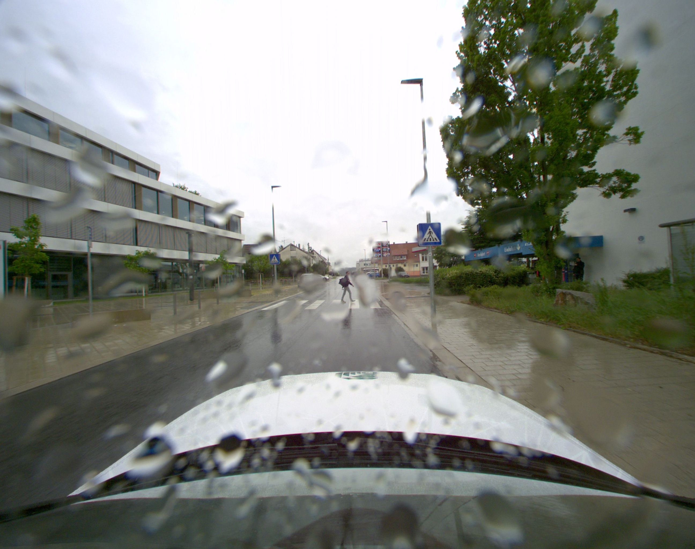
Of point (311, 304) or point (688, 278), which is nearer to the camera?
point (688, 278)

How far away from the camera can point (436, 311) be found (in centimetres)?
1666

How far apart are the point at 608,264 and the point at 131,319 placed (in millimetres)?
21891

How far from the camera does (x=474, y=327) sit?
6.59 meters

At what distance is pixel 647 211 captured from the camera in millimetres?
11764

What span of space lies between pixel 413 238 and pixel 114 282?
3433 centimetres

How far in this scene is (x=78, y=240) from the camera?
2487 cm

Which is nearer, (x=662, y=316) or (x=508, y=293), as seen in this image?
(x=662, y=316)

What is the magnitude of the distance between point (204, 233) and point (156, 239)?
780 cm

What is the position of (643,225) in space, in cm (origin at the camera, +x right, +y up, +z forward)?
(1335, 214, 1192)

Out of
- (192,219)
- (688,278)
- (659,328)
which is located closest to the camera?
(659,328)

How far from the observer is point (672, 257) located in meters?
5.17

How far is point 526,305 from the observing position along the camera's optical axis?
26.5ft

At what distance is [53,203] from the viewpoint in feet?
75.9

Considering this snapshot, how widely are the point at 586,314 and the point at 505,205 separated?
6.76 m

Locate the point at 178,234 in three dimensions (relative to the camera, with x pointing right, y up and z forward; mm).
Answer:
(-23559, 5094, 35344)

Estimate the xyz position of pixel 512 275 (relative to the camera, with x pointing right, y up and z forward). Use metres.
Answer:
(9.42, -0.15, 15.27)

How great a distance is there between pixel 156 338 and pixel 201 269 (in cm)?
1424

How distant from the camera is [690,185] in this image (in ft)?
33.6

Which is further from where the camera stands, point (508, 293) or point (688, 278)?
point (508, 293)

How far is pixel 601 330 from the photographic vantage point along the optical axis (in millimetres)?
5230

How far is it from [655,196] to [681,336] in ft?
38.2

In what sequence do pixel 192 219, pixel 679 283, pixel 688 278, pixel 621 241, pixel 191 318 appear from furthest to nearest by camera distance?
pixel 192 219 > pixel 621 241 > pixel 191 318 > pixel 679 283 > pixel 688 278
